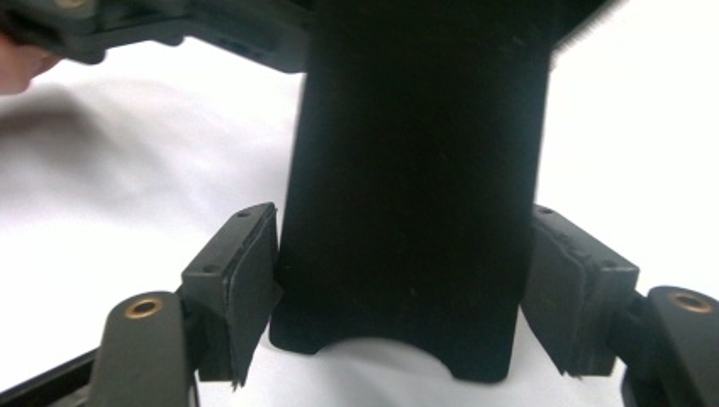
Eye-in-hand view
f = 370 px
**How far back from the lens is the spot at pixel column 406, row 83 in mm?**
Estimated at 82 millimeters.

**depth of the spot at pixel column 702, row 233
Give it in mm.**
That's 134 millimeters.

**Is the spot at pixel column 506, row 367 nearer to the point the photo was taken from than the spot at pixel column 92, row 211? Answer yes or no.**
Yes

**Give me the range from the camera to the spot at pixel column 168, row 177. Give it in mm.**
It's 150 millimeters away.

**Could you estimate how far the spot at pixel column 565, row 70 is from the camera in mm?**
189 millimeters, roughly.

